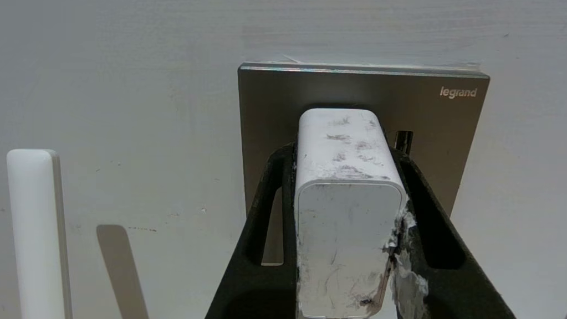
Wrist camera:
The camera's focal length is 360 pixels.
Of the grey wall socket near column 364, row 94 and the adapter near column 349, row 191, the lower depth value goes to the adapter.
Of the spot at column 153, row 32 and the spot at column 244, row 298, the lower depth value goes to the spot at column 244, row 298.
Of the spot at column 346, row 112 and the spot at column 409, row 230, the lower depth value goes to the spot at column 409, row 230.
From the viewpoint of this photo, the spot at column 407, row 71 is 11.4 centimeters away.
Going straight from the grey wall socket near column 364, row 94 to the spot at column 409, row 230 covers 5.0 centimeters.
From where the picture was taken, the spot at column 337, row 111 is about 11.5 centimeters away.
